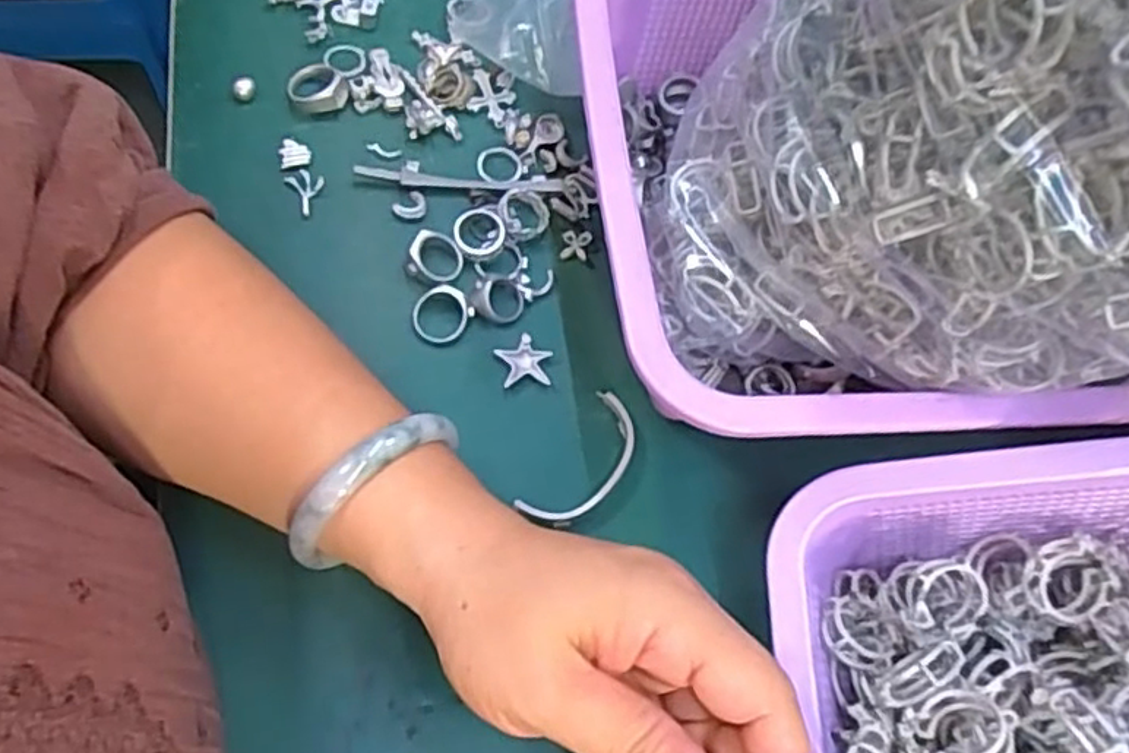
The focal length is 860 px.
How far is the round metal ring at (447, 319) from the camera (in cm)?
37.1
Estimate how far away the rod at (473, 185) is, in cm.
40.2
